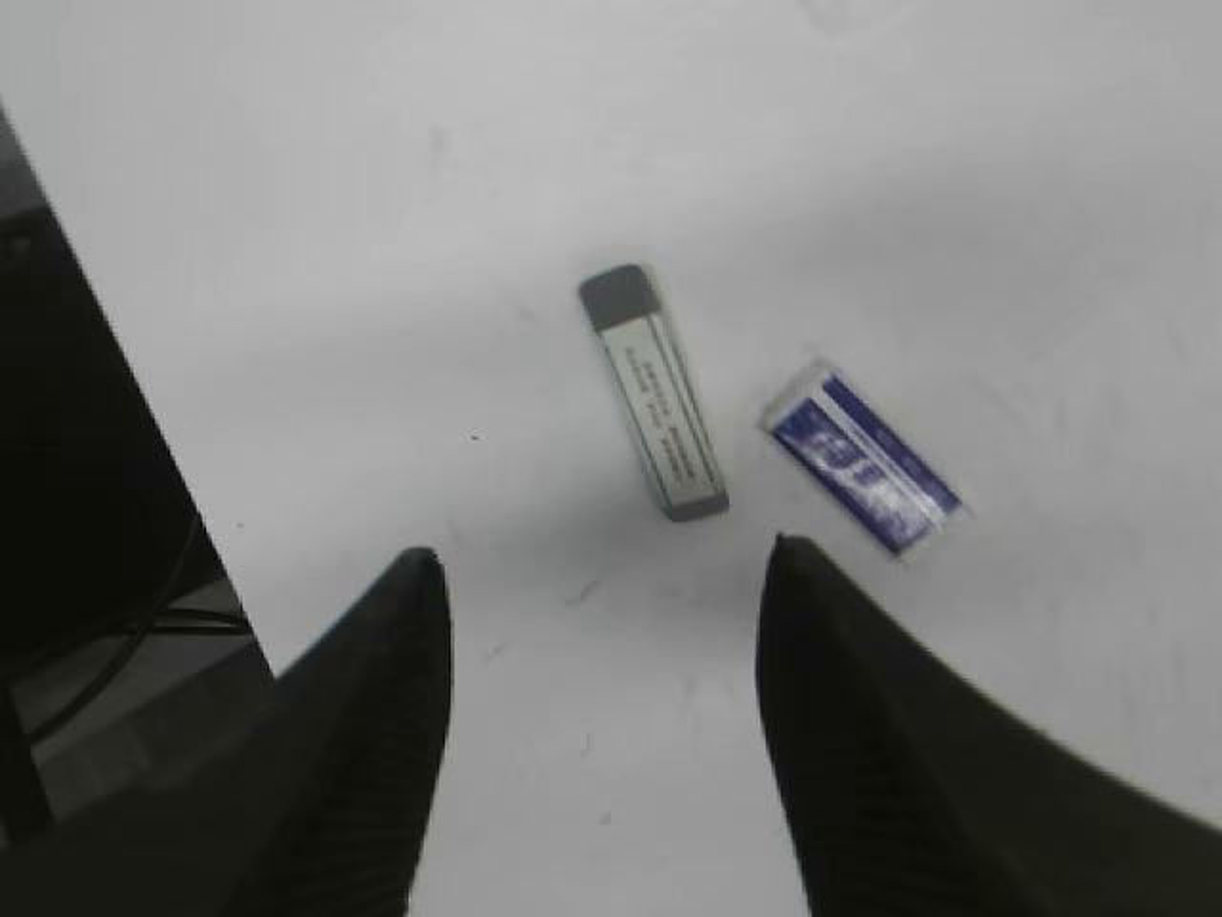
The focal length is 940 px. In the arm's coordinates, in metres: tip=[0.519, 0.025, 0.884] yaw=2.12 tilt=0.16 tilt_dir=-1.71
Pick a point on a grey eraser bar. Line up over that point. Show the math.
Grey eraser bar: pixel (653, 392)
Going straight down, the gripper lands at: (653, 397)
Gap right in the picture ~ 0.000 m
Gap up in the picture ~ 0.001 m
Picture right, in the arm's axes = (cos(yaw), sin(yaw)) = (cos(2.12), sin(2.12)) = (-0.522, 0.853)
Picture up, in the arm's axes = (-sin(yaw), cos(yaw)) = (-0.853, -0.522)
Move = gap right * picture right + gap up * picture up = 0.000 * (-0.522, 0.853) + 0.001 * (-0.853, -0.522) = (-0.001, -0.001) m
Goal = tip + move = (0.519, 0.025) + (-0.001, -0.001) = (0.518, 0.024) m
Distance to move = sqrt((-0.001)**2 + (-0.001)**2) = 0.001 m
Lined up to begin with (within 0.02 m)? 0.001 < 0.02, so yes
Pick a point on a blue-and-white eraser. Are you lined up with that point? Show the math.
Blue-and-white eraser: pixel (863, 461)
Going straight down, the gripper lands at: (653, 397)
Gap right in the picture ~ 0.048 m
Gap up in the picture ~ -0.013 m
Picture right, in the arm's axes = (cos(yaw), sin(yaw)) = (cos(2.12), sin(2.12)) = (-0.522, 0.853)
Picture up, in the arm's axes = (-sin(yaw), cos(yaw)) = (-0.853, -0.522)
Move = gap right * picture right + gap up * picture up = 0.048 * (-0.522, 0.853) + (-0.013) * (-0.853, -0.522) = (-0.014, 0.048) m
Goal = tip + move = (0.519, 0.025) + (-0.014, 0.048) = (0.505, 0.073) m
Distance to move = sqrt((-0.014)**2 + 0.048**2) = 0.050 m
Lined up (within 0.02 m)? 0.050 >= 0.02, so no
